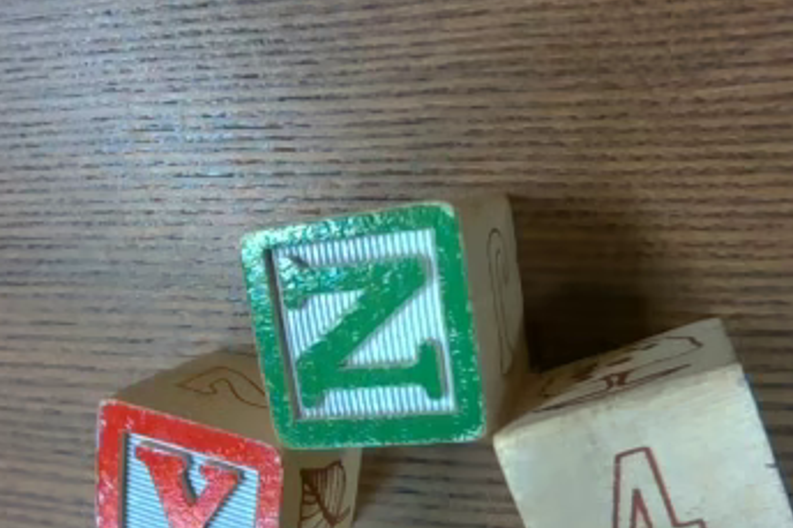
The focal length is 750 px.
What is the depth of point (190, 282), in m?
0.134
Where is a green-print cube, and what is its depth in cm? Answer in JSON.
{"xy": [386, 287], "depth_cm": 9.1}
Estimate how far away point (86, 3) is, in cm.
12.7
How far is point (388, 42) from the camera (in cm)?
11.4
